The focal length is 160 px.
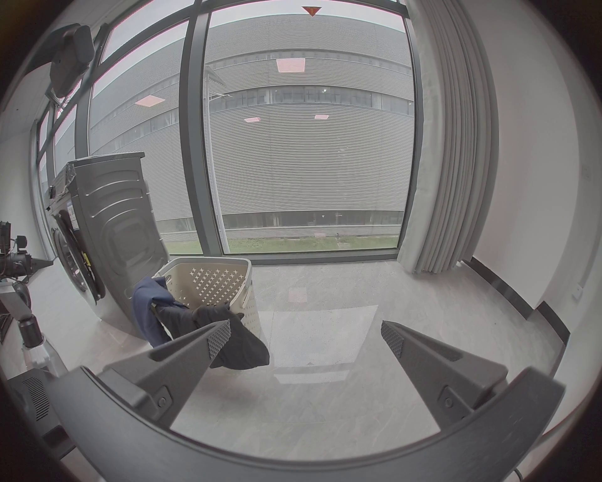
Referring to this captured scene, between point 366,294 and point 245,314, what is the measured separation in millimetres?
680

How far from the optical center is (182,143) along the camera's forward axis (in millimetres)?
722

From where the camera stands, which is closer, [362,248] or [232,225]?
[232,225]

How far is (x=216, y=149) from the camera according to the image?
897mm

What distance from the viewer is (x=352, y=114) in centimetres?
83.8

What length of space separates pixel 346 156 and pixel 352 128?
0.611ft

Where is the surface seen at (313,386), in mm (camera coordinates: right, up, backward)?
(41, -513, -456)

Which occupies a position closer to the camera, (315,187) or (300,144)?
(300,144)

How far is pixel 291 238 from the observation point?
1.19 meters

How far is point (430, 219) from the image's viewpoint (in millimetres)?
813

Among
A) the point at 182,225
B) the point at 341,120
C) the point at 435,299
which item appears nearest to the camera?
the point at 435,299

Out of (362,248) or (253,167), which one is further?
(362,248)

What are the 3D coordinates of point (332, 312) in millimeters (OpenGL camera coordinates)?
(157, -360, -772)

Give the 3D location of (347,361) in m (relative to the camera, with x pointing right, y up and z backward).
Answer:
(0.181, -0.471, -0.539)

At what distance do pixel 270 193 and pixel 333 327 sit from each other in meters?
0.87

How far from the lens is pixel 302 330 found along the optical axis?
2.242 ft

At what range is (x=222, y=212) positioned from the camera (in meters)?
1.08

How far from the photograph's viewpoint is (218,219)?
1101 millimetres

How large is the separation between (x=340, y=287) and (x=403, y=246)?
1.787 ft

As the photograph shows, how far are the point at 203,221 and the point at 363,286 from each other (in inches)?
42.67

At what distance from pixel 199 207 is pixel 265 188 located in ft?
1.45

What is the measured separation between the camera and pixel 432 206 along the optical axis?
0.78 metres

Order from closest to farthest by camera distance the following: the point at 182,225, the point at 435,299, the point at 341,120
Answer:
the point at 435,299
the point at 341,120
the point at 182,225
